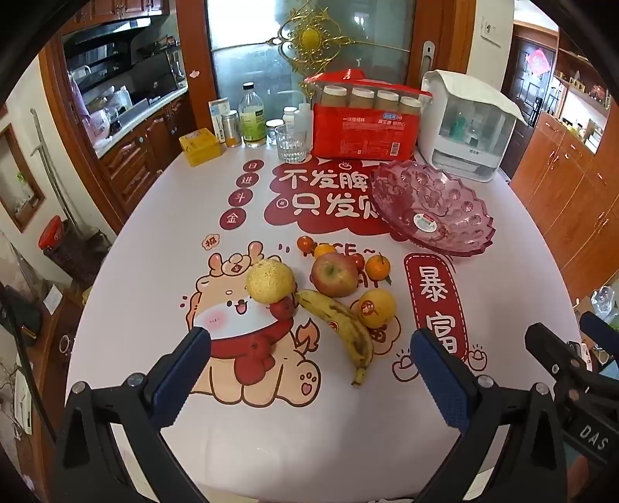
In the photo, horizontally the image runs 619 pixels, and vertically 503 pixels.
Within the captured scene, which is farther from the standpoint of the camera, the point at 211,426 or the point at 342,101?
the point at 342,101

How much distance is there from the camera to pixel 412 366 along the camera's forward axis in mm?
286

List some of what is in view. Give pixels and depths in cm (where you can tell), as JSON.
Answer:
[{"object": "empty pink glass bowl", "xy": [433, 206]}, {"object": "yellow pear-like fruit", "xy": [376, 308], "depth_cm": 29.0}, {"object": "white appliance", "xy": [468, 128], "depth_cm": 44.9}, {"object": "spotted banana", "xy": [341, 329], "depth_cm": 29.4}, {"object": "red apple", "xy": [334, 274], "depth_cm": 31.7}, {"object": "rough yellow citrus", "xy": [270, 281], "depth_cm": 29.2}]

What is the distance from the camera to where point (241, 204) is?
47.8cm

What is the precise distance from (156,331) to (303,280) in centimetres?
25.5

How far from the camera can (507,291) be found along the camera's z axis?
347 millimetres

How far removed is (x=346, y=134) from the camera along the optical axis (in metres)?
0.52

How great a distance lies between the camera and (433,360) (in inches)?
3.31

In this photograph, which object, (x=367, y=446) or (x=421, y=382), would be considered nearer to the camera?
(x=367, y=446)

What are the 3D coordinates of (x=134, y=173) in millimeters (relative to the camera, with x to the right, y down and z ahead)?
(-1113, -565, 1144)

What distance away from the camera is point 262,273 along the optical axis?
295 mm

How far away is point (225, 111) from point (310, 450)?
83.5 centimetres

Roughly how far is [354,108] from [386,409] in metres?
0.58

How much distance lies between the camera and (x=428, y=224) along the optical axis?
44.0cm

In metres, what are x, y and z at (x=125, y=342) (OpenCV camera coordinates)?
(-0.308, 0.135, 0.296)

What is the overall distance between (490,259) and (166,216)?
2.349 feet

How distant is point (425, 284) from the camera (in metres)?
0.36

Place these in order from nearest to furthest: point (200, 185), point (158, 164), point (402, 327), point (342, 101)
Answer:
point (402, 327) → point (342, 101) → point (200, 185) → point (158, 164)
